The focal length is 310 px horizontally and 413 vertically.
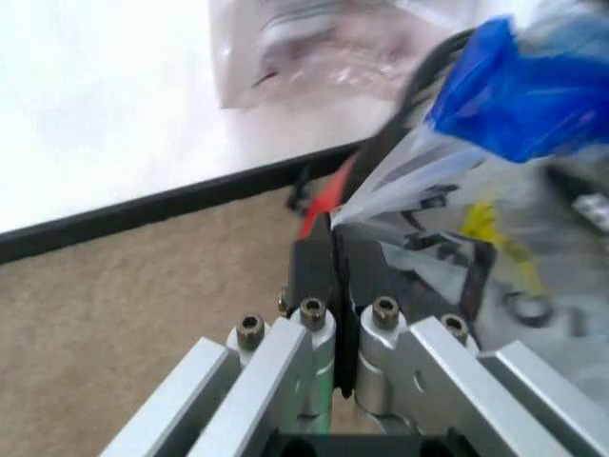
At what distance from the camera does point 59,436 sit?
414 mm

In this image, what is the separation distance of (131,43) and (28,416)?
1.319ft

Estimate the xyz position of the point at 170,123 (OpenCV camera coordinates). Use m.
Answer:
(-0.193, -0.117, 0.450)

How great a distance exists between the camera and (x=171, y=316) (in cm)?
49.8

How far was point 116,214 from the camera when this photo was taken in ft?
1.727

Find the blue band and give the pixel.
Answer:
[523, 86]

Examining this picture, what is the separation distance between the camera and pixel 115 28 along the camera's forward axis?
14.11 inches

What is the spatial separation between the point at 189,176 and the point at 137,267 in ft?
0.489

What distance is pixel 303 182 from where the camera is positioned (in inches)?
23.99

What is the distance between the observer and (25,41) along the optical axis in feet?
1.124

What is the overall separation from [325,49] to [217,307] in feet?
1.116

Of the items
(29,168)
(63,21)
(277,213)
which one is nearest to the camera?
(63,21)

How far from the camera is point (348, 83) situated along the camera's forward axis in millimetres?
443

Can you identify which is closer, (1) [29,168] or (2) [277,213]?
(1) [29,168]

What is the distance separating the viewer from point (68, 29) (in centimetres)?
34.6

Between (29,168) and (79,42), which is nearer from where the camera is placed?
(79,42)

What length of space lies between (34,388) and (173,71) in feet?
1.280

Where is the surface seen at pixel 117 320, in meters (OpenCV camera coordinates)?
(-0.295, 0.108, 0.489)
